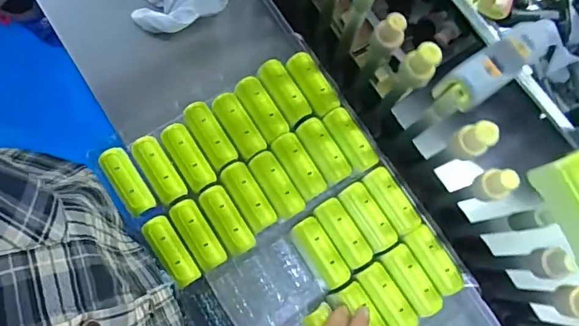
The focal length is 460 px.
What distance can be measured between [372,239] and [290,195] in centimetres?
9.9

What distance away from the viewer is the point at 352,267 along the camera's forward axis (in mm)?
479

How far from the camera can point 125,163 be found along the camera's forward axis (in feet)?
1.609

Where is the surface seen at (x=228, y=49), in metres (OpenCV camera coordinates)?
(-0.084, -0.155, 0.632)

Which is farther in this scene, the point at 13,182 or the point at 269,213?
the point at 269,213

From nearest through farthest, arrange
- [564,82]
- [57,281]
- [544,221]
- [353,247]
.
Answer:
1. [57,281]
2. [544,221]
3. [353,247]
4. [564,82]

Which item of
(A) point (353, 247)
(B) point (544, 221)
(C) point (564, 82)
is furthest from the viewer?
(C) point (564, 82)

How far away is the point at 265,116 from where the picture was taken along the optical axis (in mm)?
507

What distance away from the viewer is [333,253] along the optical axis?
0.481 m

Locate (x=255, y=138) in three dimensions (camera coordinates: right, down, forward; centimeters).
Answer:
(-3.6, -2.6, 49.4)

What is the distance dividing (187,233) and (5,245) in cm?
27.0

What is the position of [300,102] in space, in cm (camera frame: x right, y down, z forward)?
(1.2, -6.8, 51.6)

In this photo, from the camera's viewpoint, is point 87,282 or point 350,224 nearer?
point 87,282

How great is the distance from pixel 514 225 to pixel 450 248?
0.420 feet

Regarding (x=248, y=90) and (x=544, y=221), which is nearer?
(x=544, y=221)

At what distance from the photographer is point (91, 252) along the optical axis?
0.817 ft

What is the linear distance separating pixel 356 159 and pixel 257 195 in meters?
0.117

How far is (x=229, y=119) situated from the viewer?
19.86 inches

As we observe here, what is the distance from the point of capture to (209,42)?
0.629m

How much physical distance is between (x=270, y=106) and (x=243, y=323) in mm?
233

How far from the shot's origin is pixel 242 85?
1.691ft

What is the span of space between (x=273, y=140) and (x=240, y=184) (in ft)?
0.202

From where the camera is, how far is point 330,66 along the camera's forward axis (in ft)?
1.845
